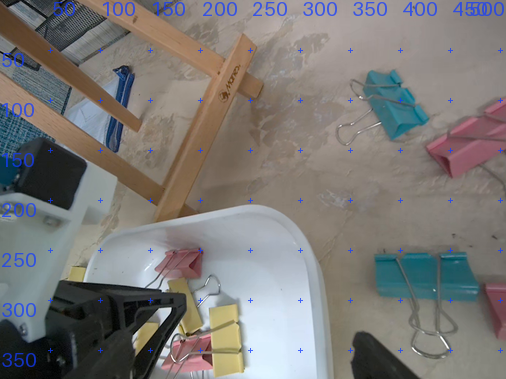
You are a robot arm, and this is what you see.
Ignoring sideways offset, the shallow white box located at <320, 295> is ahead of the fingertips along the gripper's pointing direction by 4.1 cm.
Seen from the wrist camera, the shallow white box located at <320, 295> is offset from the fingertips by 4.4 cm to the right.
